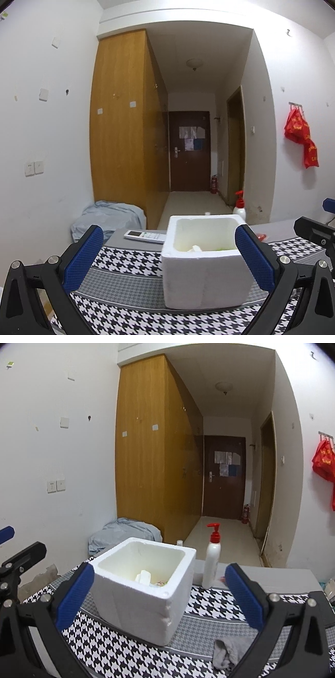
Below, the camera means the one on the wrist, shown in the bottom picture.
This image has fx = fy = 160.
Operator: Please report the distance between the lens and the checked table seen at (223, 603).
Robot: 35.7 centimetres.
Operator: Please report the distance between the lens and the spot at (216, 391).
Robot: 204.0 centimetres.
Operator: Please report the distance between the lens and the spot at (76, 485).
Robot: 118.5 centimetres.
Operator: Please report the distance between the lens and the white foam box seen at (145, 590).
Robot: 20.9 centimetres.
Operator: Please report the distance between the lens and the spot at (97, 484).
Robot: 141.5 centimetres.
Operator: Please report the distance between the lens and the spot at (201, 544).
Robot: 241.3 centimetres.
